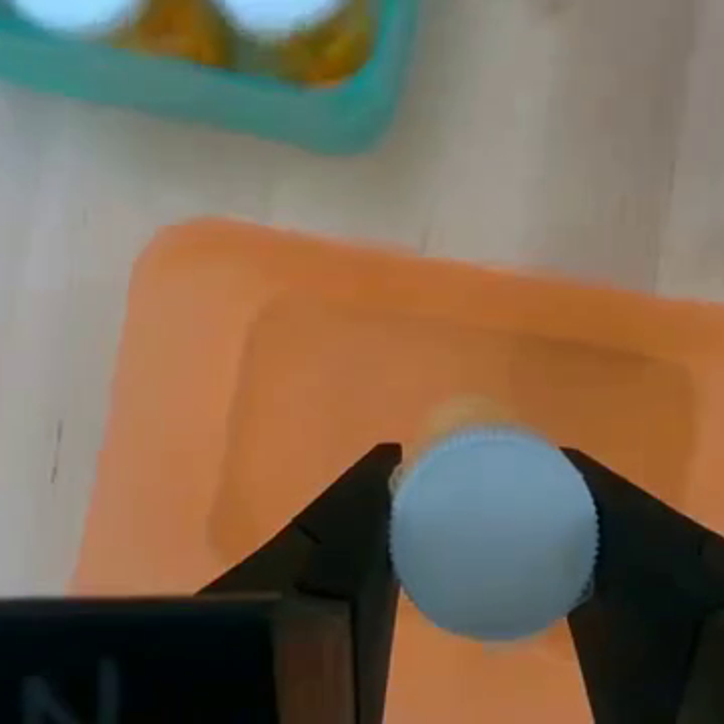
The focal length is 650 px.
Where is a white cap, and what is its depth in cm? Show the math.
Location: (493, 533)
Edge pixels: (427, 619), (554, 447)
Size in the image = √((554 - 427)² + (619 - 447)²) = 214 px
Physical size ≈ 2.5 cm
Depth = focal length · physical size / size in the image = 650 · 2.5 / 214 = 7.6 cm
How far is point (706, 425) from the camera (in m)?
0.227
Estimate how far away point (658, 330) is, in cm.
20.4
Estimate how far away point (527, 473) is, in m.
0.078
